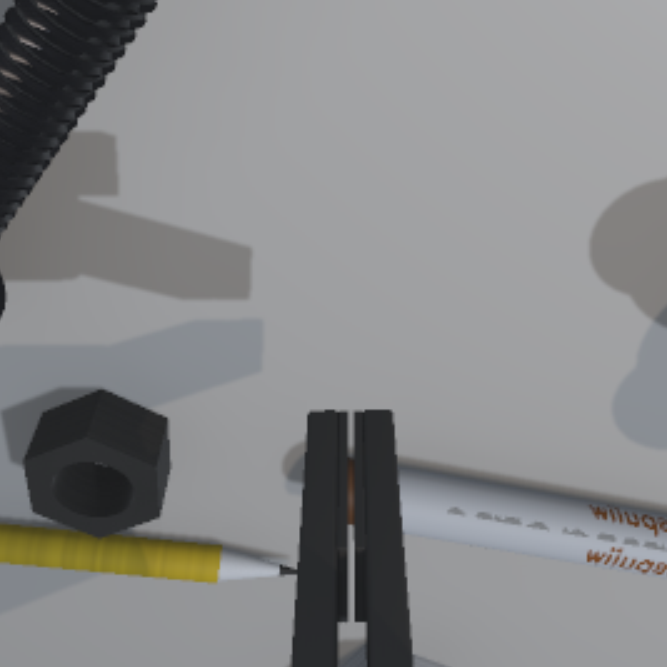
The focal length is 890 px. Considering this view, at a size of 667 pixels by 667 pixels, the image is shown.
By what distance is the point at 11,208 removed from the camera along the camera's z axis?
0.169 metres

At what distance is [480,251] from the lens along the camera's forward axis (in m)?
0.201

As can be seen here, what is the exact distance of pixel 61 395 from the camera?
231mm

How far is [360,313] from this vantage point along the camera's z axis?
213 mm

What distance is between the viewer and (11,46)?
146mm

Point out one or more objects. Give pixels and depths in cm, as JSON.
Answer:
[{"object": "nut", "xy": [93, 485], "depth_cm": 24.1}, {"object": "pen", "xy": [73, 550], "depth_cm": 25.6}, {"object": "bolt", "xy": [11, 116], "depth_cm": 15.1}, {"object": "marker", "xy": [568, 528], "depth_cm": 24.0}]

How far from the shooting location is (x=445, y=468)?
9.70 inches

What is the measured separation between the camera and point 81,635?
29.7 centimetres

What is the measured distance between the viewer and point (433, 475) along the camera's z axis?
24.0 centimetres
